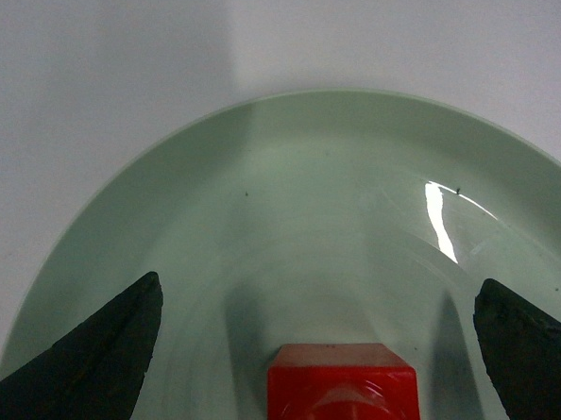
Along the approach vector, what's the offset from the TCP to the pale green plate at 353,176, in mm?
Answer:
38 mm
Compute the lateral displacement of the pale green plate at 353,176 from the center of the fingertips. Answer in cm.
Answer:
Right: 1.4 cm
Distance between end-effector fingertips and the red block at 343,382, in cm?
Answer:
2.4 cm
